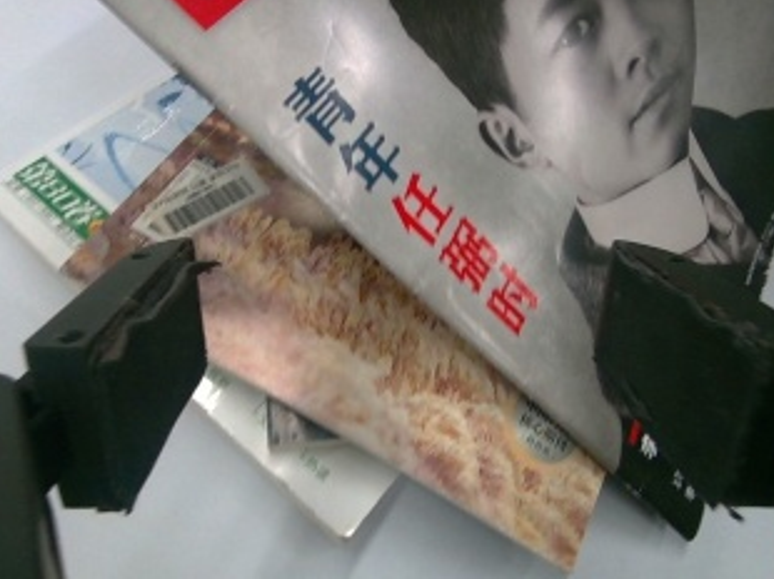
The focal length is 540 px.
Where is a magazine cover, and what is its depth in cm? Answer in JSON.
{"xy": [320, 330], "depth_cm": 17.3}
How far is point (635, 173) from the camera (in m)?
0.184
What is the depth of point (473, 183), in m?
0.162
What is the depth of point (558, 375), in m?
0.166
